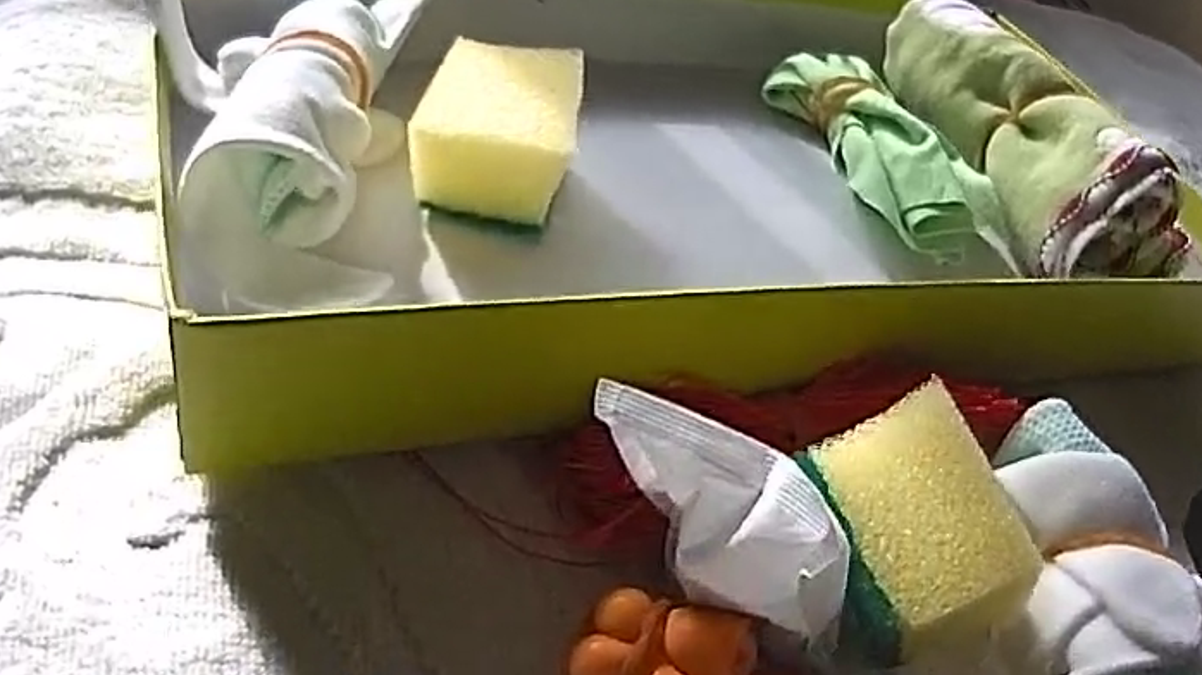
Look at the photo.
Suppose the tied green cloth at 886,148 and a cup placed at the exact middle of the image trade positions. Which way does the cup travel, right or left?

Right

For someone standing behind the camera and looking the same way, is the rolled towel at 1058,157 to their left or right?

Right

